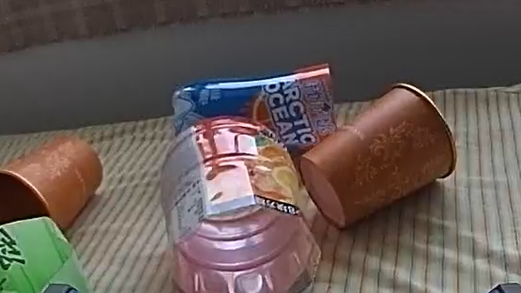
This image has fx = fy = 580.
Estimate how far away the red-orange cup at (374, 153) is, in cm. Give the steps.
True span ≈ 5.6 cm
Edges: (353, 121), (403, 196)
Span in pixels = sqrt((403 - 353)^2 + (196 - 121)^2) = 90 px
Depth = focal length * true span / span in pixels = 580 * 5.6 / 90 = 36.1 cm
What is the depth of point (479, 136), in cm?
42.6
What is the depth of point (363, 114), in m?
0.370
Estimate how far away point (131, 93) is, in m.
0.657
